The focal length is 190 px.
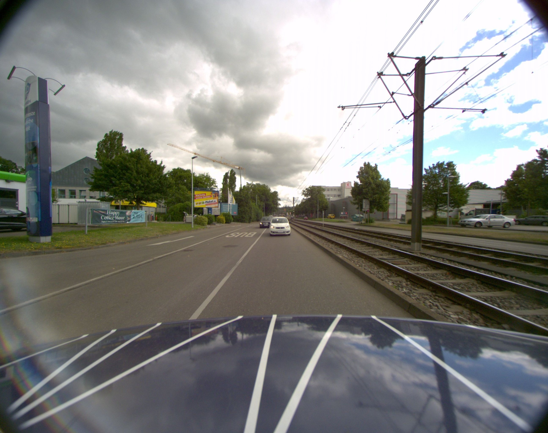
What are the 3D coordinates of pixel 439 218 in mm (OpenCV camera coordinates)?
(25794, -90, 30153)

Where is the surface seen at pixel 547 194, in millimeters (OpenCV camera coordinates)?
(22044, -1943, 15594)

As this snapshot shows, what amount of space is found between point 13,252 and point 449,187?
3463 cm

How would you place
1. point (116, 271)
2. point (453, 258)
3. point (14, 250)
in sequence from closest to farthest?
point (116, 271), point (453, 258), point (14, 250)

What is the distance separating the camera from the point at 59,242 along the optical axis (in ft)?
30.6

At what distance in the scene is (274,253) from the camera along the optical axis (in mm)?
8715

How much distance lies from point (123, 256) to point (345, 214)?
166ft

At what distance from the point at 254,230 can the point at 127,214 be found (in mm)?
11779

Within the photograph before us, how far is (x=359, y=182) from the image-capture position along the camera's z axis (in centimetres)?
3658

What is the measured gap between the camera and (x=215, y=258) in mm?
7876

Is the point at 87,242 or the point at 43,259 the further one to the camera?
the point at 87,242

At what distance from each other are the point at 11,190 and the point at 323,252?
24789 millimetres

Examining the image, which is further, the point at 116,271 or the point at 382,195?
the point at 382,195

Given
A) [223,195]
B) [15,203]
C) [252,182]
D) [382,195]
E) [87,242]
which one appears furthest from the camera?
[252,182]

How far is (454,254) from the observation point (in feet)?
26.6

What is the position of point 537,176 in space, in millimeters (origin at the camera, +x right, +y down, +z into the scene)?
(21346, -3453, 15667)

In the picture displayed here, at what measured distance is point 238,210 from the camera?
44.3 metres

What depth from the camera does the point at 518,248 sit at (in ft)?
32.8

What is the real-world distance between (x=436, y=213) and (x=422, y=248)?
25520mm

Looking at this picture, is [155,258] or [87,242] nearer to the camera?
[155,258]

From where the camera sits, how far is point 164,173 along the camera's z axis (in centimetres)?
2126

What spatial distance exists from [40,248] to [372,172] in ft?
132

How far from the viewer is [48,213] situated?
345 inches
